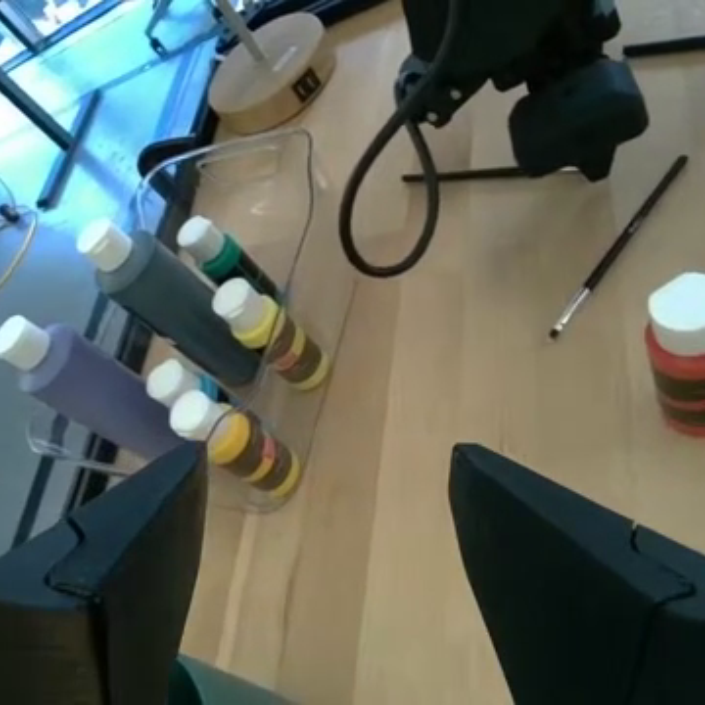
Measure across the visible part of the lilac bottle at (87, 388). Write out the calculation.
Physical size ≈ 4.6 cm
Endpoints: (69, 418), (107, 357)
Apparent size = √((107 - 69)² + (418 - 357)²) = 72 px
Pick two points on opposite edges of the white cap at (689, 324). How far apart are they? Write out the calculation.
Physical size ≈ 3.2 cm
Endpoints: (689, 273), (689, 355)
Apparent size = 355 - 273 = 82 px
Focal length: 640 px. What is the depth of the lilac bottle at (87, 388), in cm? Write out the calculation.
Depth = focal length × physical size / apparent size = 640 × 4.6 / 72 = 40.9 cm
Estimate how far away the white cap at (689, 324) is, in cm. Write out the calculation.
Depth = focal length × physical size / apparent size = 640 × 3.2 / 82 = 25.0 cm
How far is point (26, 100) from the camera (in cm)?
281.0
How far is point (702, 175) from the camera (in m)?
0.373
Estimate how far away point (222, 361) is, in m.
0.450
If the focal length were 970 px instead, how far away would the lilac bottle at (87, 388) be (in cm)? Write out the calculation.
Depth = focal length × physical size / apparent size = 970 × 4.6 / 72 = 62.0 cm
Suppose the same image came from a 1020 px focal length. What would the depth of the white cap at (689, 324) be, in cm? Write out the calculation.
Depth = focal length × physical size / apparent size = 1020 × 3.2 / 82 = 39.8 cm
